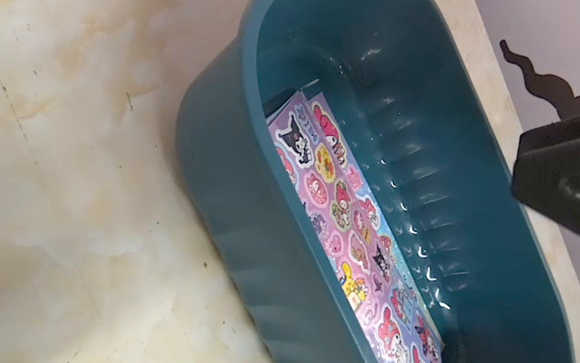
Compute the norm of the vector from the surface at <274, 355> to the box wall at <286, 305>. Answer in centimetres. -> Looks like 3.7 centimetres.
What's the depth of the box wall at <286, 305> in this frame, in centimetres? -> Roughly 16.8 centimetres from the viewpoint.
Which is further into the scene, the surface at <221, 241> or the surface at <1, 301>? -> It would be the surface at <221, 241>.
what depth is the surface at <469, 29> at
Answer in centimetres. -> Roughly 46.9 centimetres.
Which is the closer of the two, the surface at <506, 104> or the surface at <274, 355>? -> I'd say the surface at <274, 355>.
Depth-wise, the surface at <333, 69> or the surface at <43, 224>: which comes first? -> The surface at <43, 224> sits closer.
